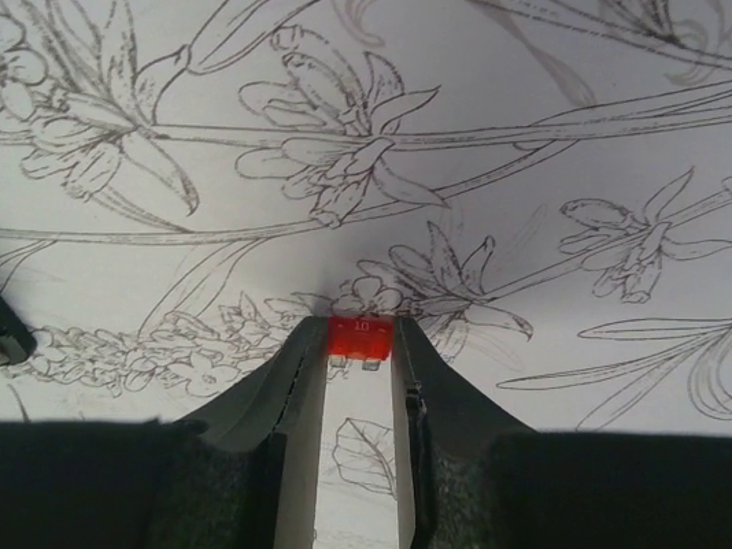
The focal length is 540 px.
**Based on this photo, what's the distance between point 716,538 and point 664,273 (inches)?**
4.9 inches.

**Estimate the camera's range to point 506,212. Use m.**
0.130 metres.

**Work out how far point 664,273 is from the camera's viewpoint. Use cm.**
14.0 centimetres.

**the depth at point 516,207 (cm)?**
12.9 centimetres.

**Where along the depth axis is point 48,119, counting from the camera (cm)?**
11.7 centimetres.

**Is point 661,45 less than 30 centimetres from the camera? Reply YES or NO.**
YES.

